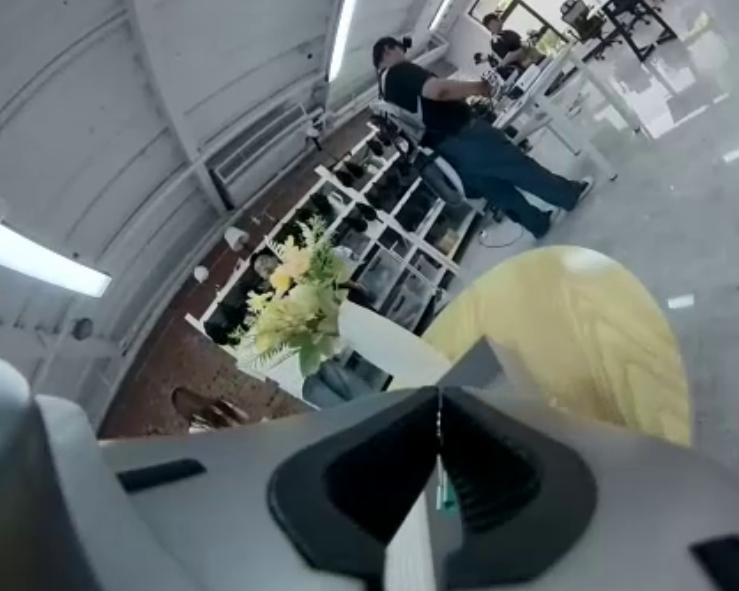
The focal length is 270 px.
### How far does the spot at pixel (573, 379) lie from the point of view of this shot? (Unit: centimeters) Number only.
19.6

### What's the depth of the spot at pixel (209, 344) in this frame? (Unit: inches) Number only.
115.9

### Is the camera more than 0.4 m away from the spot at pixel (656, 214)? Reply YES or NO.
YES

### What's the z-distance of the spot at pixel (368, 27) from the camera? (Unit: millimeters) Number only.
2516

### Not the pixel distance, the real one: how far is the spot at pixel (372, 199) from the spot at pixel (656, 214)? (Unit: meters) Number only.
2.594

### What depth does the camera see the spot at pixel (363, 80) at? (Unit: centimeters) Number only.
355.6

